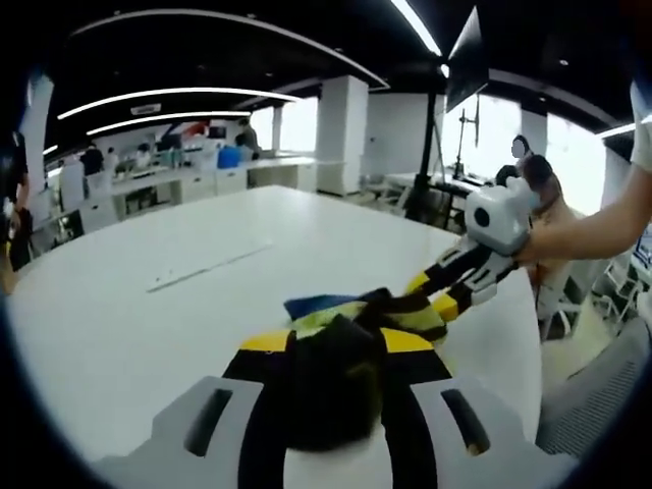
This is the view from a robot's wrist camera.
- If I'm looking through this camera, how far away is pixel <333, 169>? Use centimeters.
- Approximately 378.3 centimeters
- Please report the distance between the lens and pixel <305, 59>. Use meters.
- Approximately 2.802 meters
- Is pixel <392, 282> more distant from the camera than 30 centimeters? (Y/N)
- Y
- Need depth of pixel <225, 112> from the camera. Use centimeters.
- Approximately 482.6 centimeters
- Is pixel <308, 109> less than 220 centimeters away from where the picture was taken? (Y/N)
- N
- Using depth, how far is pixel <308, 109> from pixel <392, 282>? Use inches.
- Approximately 213.5 inches
